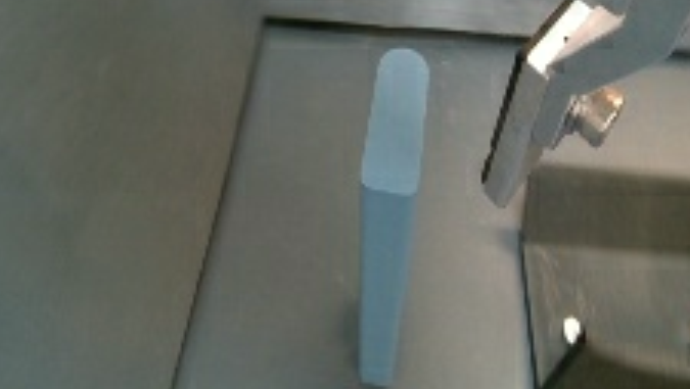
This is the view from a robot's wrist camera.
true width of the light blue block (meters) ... 0.017
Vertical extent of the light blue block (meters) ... 0.150
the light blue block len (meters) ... 0.153
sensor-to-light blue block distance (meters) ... 0.169
